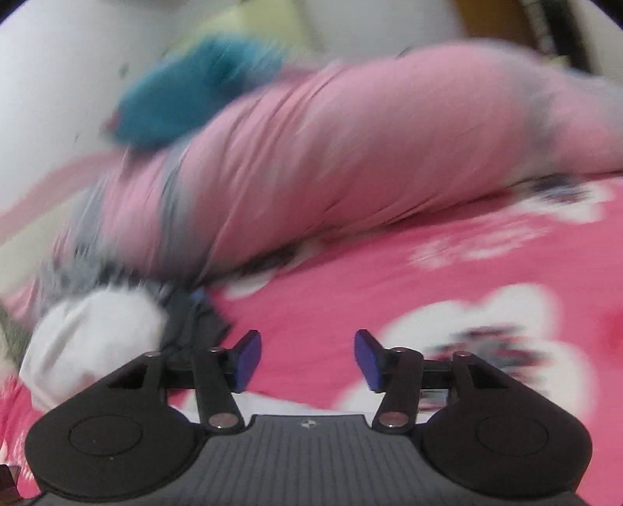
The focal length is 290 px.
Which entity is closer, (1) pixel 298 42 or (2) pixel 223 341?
(2) pixel 223 341

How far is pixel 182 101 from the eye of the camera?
0.46 meters

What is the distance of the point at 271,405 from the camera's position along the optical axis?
0.827 ft

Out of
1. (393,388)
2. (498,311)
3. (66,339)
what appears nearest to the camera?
(393,388)

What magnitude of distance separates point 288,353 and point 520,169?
449 millimetres

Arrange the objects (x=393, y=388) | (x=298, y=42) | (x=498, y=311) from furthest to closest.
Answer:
(x=298, y=42)
(x=498, y=311)
(x=393, y=388)

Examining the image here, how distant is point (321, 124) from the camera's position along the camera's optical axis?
0.33 m

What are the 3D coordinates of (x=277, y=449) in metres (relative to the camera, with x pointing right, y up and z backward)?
(-0.006, -0.034, -0.048)

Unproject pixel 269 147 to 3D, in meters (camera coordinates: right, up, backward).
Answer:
(-0.054, 0.157, -0.353)

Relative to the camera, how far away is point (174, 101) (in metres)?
0.45

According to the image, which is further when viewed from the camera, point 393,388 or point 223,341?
point 223,341

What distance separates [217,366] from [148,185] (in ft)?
1.48

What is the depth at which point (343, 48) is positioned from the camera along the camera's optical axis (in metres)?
1.57

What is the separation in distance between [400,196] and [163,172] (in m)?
0.37

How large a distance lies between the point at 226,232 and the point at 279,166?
5.37 inches

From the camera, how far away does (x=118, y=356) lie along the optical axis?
0.31 metres

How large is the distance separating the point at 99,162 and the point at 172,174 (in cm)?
110.7

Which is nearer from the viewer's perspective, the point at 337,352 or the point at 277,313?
the point at 337,352

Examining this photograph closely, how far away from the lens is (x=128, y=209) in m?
0.42

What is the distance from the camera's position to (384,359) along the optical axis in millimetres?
95

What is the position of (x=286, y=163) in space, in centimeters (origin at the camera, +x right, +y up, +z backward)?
(-3.1, 13.5, -35.9)

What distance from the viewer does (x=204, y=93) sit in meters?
0.49

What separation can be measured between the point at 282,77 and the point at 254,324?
0.49m
